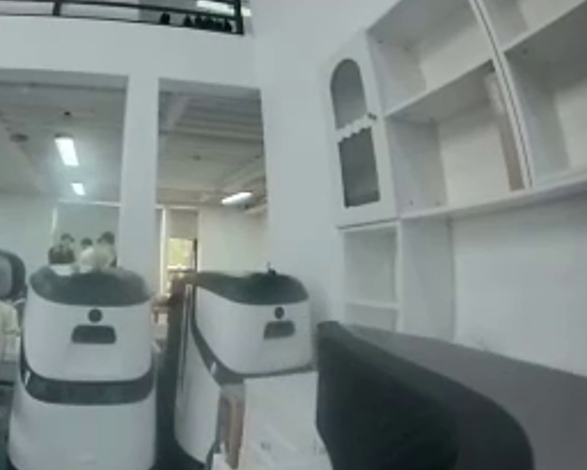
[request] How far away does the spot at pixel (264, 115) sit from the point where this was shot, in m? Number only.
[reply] 2.37
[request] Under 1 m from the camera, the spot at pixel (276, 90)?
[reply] No.
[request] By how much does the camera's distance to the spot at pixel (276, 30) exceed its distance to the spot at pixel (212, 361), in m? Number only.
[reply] 0.64
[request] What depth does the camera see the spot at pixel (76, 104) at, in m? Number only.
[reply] 2.53
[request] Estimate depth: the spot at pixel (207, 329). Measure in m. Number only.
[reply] 1.55
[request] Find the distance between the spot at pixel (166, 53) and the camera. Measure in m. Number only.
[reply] 2.02
